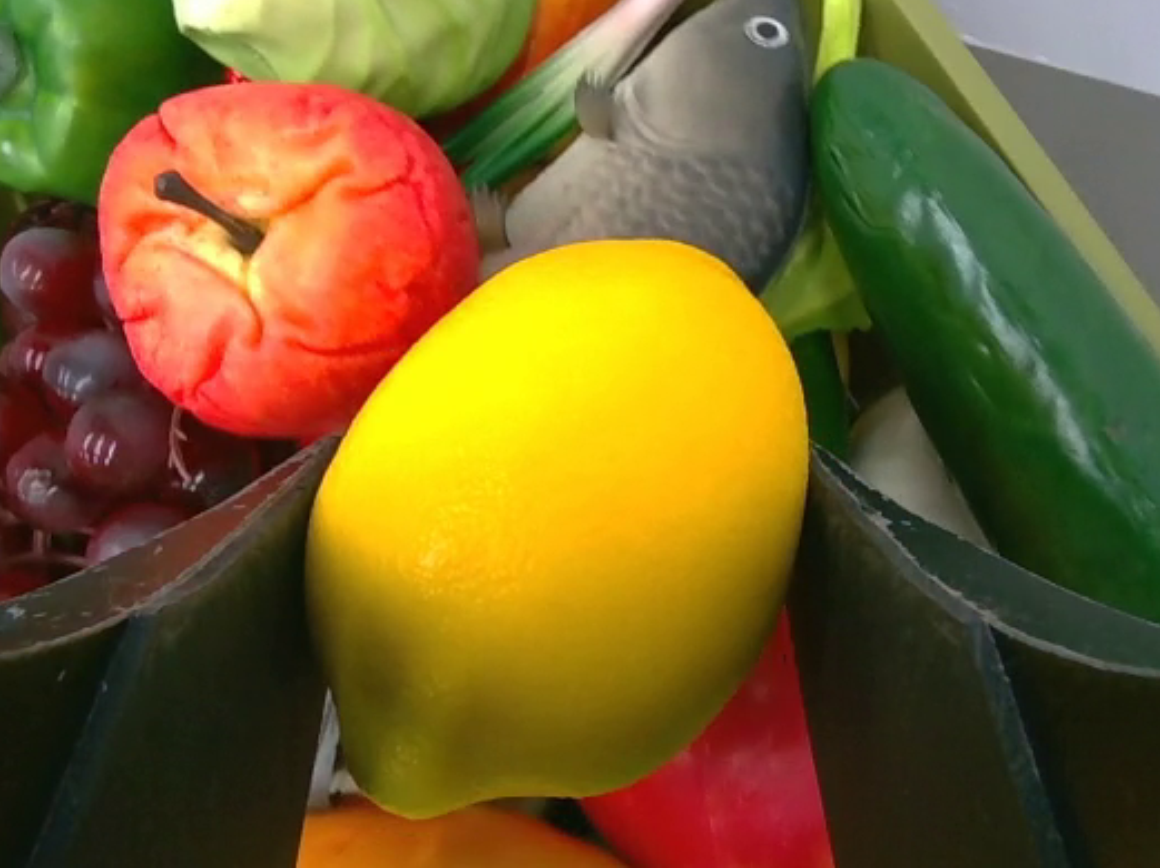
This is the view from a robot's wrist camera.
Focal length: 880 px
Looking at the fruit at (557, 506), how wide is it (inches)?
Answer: 2.6
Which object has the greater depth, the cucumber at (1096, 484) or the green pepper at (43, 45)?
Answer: green pepper
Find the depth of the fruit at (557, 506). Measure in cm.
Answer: 10.0
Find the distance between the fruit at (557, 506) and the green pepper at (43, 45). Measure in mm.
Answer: 203
